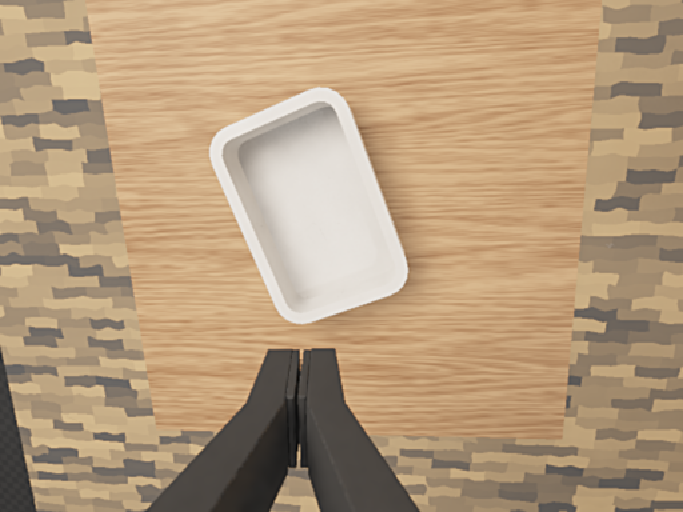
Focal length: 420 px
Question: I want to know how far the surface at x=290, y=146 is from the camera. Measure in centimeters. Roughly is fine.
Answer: 26 cm

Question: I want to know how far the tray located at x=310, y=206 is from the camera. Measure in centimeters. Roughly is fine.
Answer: 27 cm

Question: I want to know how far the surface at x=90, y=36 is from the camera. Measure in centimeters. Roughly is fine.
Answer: 26 cm

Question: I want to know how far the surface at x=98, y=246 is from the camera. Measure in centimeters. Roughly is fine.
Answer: 30 cm

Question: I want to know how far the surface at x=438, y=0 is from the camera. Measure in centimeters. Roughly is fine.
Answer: 24 cm

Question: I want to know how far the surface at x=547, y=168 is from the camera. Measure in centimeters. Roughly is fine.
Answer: 25 cm

